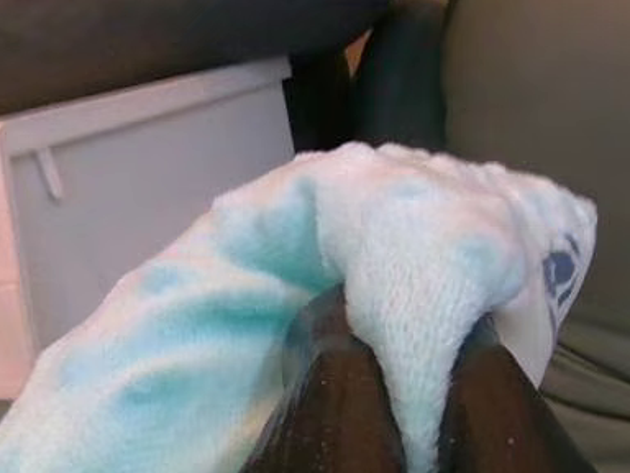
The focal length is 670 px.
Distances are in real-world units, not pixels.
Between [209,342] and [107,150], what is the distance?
48.8cm

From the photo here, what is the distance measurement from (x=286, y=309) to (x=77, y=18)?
56.9 cm

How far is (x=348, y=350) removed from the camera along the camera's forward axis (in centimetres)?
7.5

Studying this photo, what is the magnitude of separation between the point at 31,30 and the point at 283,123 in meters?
0.28

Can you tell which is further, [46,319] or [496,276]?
[46,319]

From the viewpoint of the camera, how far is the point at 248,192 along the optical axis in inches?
4.89

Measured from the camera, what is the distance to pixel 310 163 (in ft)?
0.40

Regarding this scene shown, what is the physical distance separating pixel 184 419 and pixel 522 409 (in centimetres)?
5.1

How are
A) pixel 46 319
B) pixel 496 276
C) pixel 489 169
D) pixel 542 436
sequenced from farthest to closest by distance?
1. pixel 46 319
2. pixel 489 169
3. pixel 496 276
4. pixel 542 436

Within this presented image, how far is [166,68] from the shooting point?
0.65m

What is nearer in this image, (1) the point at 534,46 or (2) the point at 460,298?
(2) the point at 460,298

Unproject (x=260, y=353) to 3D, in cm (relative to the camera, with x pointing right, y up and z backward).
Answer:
(-0.9, -1.9, -10.5)

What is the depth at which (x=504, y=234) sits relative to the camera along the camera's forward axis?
88 millimetres

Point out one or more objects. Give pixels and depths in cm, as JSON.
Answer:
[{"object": "pillow", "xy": [419, 296], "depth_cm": 7.5}]

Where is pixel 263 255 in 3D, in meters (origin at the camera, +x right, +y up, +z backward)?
(-0.009, -0.003, -0.113)

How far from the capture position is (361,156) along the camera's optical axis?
0.12m

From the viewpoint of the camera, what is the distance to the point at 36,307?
19.24 inches

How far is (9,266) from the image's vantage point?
481 millimetres
